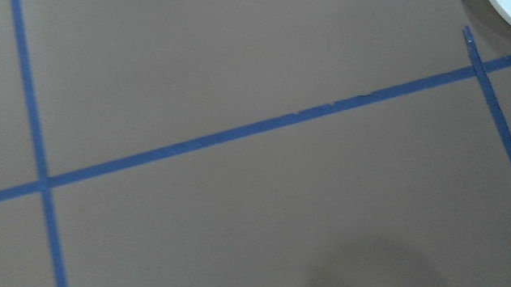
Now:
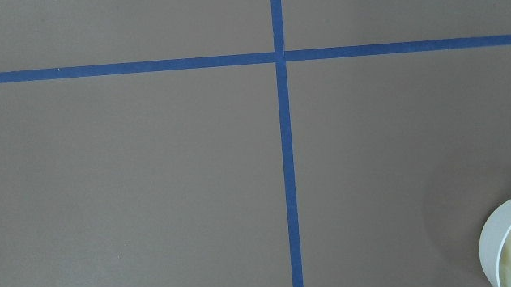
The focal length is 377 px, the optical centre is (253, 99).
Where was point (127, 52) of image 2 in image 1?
out of view
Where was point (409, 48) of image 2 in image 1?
[175, 151]
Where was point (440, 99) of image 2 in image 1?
[214, 199]
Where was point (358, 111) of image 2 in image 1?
[130, 227]
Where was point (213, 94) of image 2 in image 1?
out of view
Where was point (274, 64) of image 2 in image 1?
[39, 193]
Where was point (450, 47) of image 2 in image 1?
[217, 142]
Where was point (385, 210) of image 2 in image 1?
out of view
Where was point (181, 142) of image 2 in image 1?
out of view
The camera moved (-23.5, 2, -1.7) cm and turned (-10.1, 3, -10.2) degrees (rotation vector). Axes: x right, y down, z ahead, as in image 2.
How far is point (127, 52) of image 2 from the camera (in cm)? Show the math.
In image 1: out of view, so can't triangulate
Estimated depth: about 35.0 cm
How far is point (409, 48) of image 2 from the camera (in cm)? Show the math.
In image 1: (175, 151)
Lens distortion: small
Corrected for the turn = (175, 151) rotated by (10.1, -3, 10.2) degrees = (153, 68)
Shift in x = 153 - 409 = -256 px
Pixels from centre = 153 - 253 = -100 px
Depth = (focal length * move right - pixels from centre * move ahead) / shift = (377 * (-23.5) - (-100) * (-1.7)) / (-256) = (-8859.5 - 170) / (-256) = -9029.5 / (-256) = 35.3 cm
